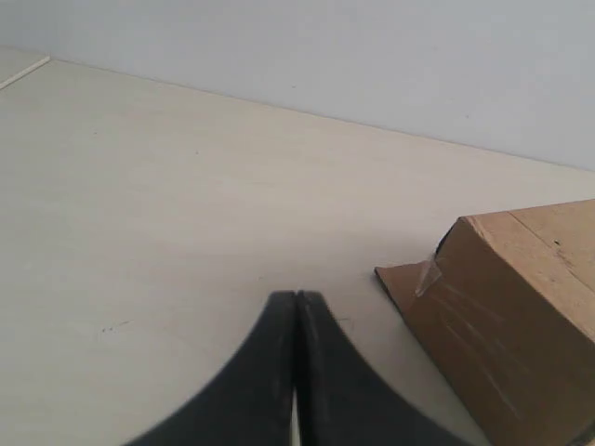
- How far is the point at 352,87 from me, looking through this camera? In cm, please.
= 66.2
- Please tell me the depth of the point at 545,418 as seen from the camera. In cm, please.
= 25.9
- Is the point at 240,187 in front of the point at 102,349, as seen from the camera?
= No
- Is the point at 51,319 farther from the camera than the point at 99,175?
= No
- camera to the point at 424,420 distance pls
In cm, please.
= 6.6
